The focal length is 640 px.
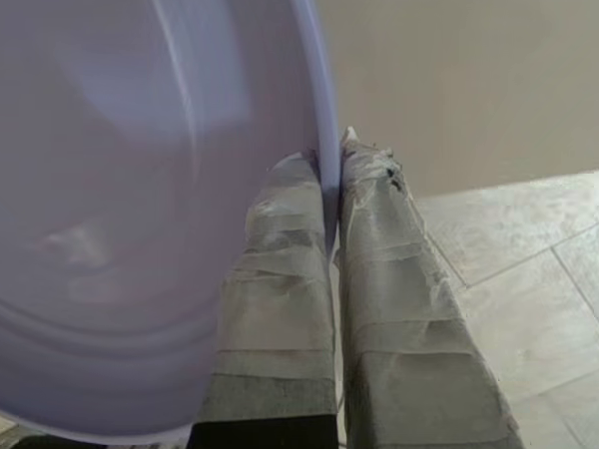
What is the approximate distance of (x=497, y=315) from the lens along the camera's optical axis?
1.383 metres

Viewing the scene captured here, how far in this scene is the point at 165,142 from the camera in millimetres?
198

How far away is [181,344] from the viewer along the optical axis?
0.656 ft

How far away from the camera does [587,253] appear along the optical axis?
127.5 centimetres

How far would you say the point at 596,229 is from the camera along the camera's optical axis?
1244 mm

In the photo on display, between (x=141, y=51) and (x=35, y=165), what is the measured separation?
59 mm

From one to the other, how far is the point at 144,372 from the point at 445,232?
1138 millimetres

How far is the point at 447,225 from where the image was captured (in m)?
1.280

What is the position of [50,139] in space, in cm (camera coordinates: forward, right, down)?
(21.0, -8.3, -2.9)

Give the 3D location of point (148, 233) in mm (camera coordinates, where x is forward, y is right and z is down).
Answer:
(209, -50, 3)

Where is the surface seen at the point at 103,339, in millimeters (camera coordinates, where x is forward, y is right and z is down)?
(212, -65, 38)

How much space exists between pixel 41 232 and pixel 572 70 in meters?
0.190

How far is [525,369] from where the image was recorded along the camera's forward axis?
1.451 metres

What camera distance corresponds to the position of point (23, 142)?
21.2cm

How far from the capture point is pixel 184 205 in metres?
0.202

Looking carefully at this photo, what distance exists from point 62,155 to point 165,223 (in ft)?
0.141
